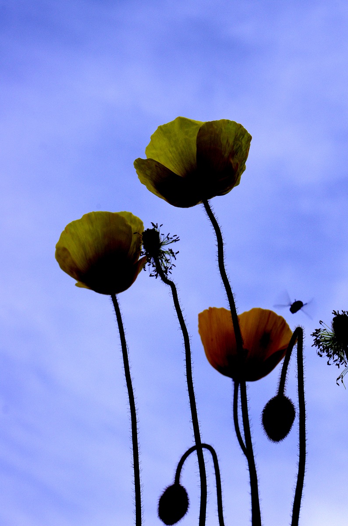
At what distance from the camera does the orange poppy flower @ 255,339 appear (cm)? Round it.
The camera sees the orange poppy flower @ 255,339 at a depth of 40 centimeters.
Quick check: how far is the yellow poppy flower @ 194,160 from the orange poppy flower @ 255,339 (cm)? Round it.
distance from the yellow poppy flower @ 194,160 to the orange poppy flower @ 255,339 is roughly 10 centimeters
Tell me how far it is between point 191,156 and point 257,327. Give it in cm. Round it.
Going straight from point 191,156 to point 257,327 covers 10 centimeters.
depth of the yellow poppy flower @ 194,160
Give it in cm. Round it.
Relative to the camera, the yellow poppy flower @ 194,160 sits at a depth of 37 centimeters.
I need to know if point 257,327 is closer than 20 centimeters to the camera. True or false?
false
